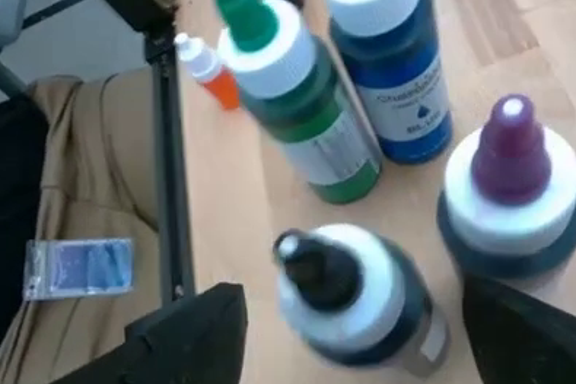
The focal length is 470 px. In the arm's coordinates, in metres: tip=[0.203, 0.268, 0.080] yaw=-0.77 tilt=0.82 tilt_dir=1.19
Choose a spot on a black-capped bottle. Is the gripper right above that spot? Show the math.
Black-capped bottle: pixel (356, 298)
Going straight down, the gripper lands at: (357, 293)
Error right in the picture ≈ 0.000 m
Error up in the picture ≈ -0.001 m
Picture right, in the arm's axes = (cos(yaw), sin(yaw)) = (cos(-0.77), sin(-0.77)) = (0.718, -0.696)
Picture up, in the arm's axes = (-sin(yaw), cos(yaw)) = (0.696, 0.718)
Move = error right · picture right + error up · picture up = 0.000 · (0.718, -0.696) + (-0.001) · (0.696, 0.718) = (-0.001, -0.001) m
Goal = tip + move = (0.203, 0.268) + (-0.001, -0.001) = (0.202, 0.267) m
Distance to move = √((-0.001)² + (-0.001)²) = 0.001 m
Lined up (within 0.02 m)? 0.001 < 0.02, so yes
